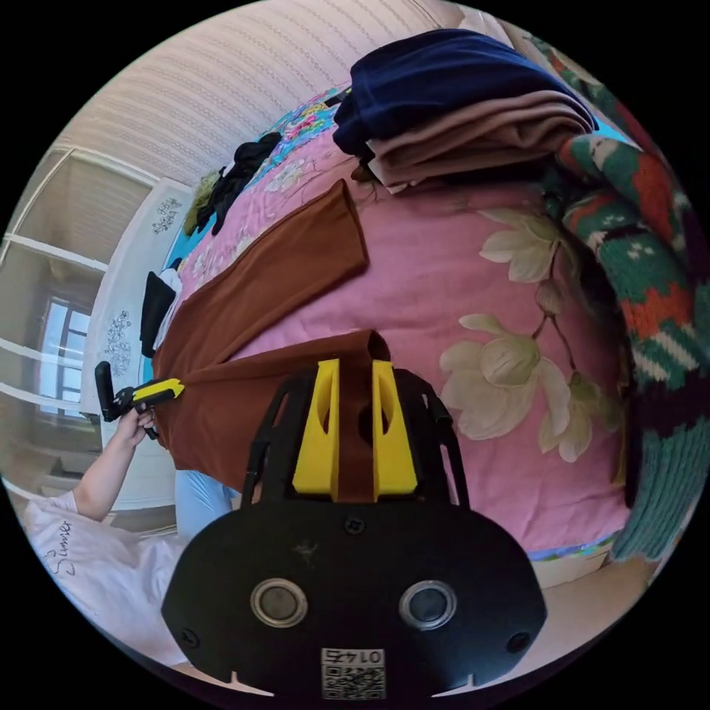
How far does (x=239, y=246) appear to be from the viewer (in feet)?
1.14

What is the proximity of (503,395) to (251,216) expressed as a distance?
0.52 m

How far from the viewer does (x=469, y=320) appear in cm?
13.0

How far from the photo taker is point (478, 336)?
12.6 centimetres

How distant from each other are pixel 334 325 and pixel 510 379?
147mm

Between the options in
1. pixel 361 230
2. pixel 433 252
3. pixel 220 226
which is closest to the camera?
pixel 433 252

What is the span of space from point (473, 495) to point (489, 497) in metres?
0.01

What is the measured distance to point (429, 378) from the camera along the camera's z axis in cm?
13.9

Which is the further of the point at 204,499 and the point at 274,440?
the point at 204,499

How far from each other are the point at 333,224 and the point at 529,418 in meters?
0.26

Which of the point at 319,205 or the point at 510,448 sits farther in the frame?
the point at 319,205

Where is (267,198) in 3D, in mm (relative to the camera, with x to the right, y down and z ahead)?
(-185, -339, 324)

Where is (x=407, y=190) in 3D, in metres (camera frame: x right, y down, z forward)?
(0.054, -0.182, 0.170)

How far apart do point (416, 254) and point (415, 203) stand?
67 millimetres

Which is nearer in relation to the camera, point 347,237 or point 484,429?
point 484,429

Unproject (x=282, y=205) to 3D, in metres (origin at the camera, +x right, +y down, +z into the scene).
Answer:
(-0.130, -0.272, 0.285)

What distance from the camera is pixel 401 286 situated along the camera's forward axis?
158 mm

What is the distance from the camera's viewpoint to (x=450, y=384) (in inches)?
5.15

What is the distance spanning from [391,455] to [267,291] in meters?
0.25

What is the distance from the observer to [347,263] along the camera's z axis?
18.2cm

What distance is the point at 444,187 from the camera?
149mm

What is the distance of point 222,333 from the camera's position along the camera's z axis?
11.70 inches

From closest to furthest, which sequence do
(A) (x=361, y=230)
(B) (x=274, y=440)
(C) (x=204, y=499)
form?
(B) (x=274, y=440), (A) (x=361, y=230), (C) (x=204, y=499)
